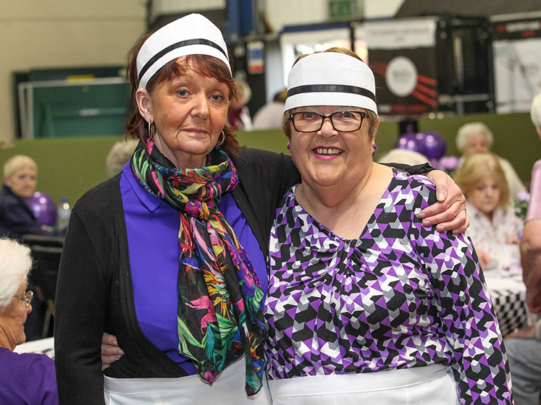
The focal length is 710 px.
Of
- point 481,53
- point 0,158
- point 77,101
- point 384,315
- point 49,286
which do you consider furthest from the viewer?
point 77,101

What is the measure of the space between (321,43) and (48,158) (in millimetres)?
4343

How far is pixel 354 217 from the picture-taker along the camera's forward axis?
1744mm

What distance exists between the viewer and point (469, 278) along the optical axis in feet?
5.27

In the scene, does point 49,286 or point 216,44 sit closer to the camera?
point 216,44

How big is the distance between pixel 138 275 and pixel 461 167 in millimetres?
3361

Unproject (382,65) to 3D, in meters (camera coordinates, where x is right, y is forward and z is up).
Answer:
(1.40, 8.79, 1.71)

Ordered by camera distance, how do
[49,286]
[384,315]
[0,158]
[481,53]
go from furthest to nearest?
1. [481,53]
2. [0,158]
3. [49,286]
4. [384,315]

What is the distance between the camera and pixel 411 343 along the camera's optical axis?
1651mm

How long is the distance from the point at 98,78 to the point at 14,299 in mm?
11418

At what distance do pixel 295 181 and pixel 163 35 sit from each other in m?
0.54

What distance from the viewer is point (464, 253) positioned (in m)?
1.62

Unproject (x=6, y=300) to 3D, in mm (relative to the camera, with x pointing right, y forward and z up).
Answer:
(-766, 2053, -284)

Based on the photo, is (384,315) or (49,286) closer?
(384,315)

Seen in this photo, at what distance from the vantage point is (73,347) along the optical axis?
1634 millimetres

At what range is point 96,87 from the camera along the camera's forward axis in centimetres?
1221

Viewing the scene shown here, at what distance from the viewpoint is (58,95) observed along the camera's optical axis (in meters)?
12.1

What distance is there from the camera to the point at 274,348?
1.75m

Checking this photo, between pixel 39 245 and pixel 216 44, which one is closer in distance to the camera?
pixel 216 44

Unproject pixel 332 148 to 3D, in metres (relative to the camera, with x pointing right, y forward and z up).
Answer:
(0.15, 1.70, 0.13)

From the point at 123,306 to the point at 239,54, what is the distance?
31.1ft

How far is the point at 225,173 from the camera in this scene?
1.79 metres

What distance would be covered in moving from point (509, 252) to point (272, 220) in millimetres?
2570
